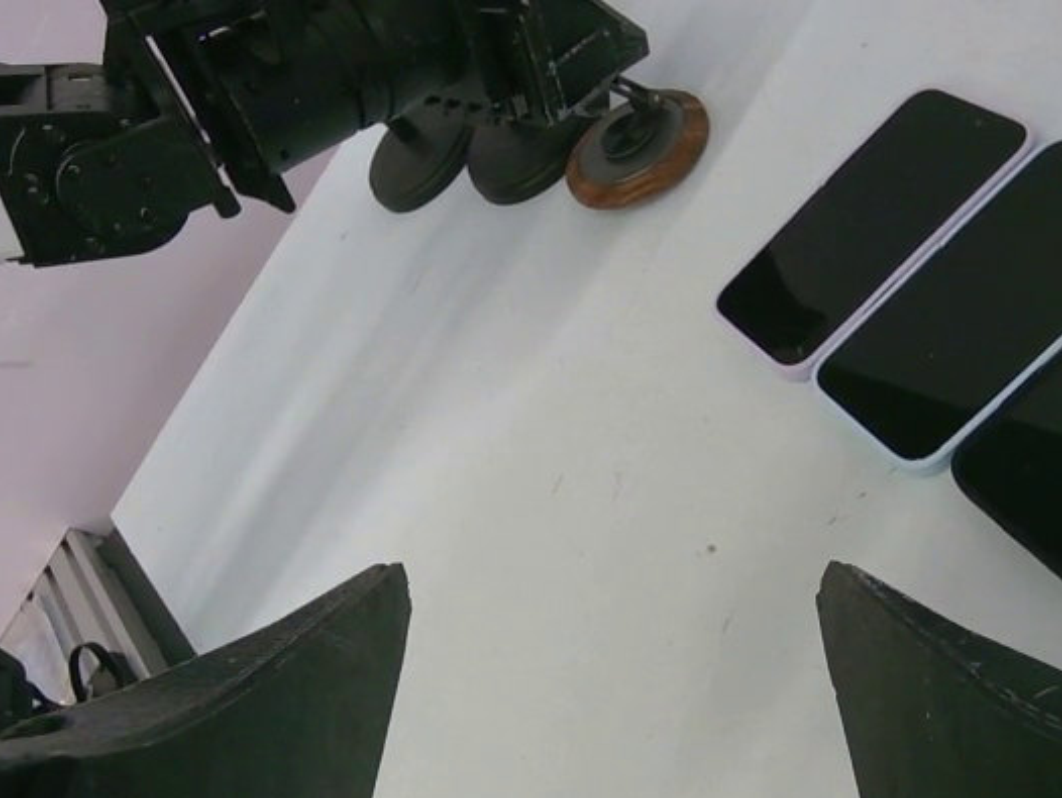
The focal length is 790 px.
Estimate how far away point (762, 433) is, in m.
0.37
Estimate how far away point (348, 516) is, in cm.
52.6
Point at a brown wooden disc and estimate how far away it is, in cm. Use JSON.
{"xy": [624, 186], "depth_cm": 47.2}
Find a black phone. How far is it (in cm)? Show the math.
Location: (943, 150)
Edges: (753, 342), (983, 110)
Size in pixels = sqrt((983 - 753)**2 + (342 - 110)**2) = 327 px
Actual size ~ 14.7 cm
Distance = focal length * actual size / size in pixels = 790 * 14.7 / 327 = 35.5 cm
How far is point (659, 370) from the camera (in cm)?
42.2
